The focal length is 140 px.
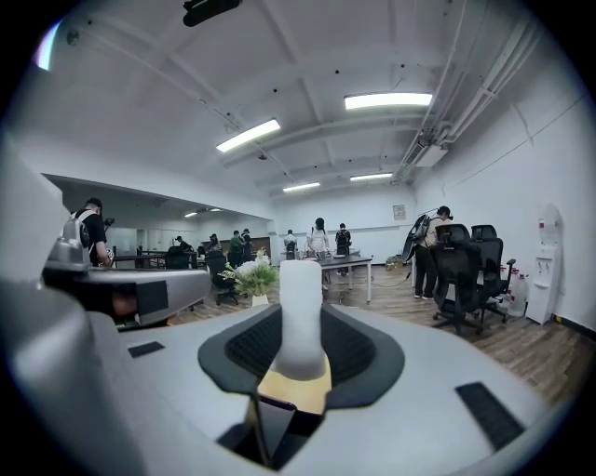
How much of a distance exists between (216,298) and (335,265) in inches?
90.69

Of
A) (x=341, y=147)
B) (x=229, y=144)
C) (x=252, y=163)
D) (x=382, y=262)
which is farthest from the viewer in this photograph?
(x=382, y=262)

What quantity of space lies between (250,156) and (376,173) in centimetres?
334.4

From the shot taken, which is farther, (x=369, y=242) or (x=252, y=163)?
(x=369, y=242)

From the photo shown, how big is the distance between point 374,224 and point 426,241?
3.028 metres

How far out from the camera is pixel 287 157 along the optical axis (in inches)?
134.75

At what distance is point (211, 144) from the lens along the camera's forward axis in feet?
8.052

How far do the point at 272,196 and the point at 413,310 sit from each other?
534.8cm

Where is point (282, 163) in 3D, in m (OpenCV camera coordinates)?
(-0.544, -2.106, 3.669)

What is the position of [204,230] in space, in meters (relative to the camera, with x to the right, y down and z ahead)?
(-4.529, -0.376, 5.800)

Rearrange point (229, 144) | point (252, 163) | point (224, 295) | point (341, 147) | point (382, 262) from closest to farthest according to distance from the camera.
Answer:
point (229, 144) < point (224, 295) < point (341, 147) < point (252, 163) < point (382, 262)

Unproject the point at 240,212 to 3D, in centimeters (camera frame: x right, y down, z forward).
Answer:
(-178.5, -75.2, 389.2)

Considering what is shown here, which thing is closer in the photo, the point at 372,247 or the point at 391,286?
the point at 391,286

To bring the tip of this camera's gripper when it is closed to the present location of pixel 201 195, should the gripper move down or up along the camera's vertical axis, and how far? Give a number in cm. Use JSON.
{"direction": "up", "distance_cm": 98.5}

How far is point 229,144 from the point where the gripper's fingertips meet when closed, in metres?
2.562

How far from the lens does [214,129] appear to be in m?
2.089

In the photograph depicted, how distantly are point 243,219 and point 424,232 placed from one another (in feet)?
18.198

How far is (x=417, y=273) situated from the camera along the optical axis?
188.4 cm

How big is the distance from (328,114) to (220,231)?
18.784ft

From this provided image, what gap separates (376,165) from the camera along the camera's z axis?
11.225 ft

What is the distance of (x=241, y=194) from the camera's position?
12.992ft

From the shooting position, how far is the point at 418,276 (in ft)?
6.119

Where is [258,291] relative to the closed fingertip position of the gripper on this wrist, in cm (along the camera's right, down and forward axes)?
(-13.1, 11.6, 31.5)

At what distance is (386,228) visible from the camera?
4522 millimetres

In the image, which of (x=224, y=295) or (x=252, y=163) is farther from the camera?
(x=252, y=163)

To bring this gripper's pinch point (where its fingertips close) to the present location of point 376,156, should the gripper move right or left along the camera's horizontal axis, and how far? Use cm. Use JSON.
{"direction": "right", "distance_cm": 202.9}

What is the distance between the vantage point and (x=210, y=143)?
7.944ft
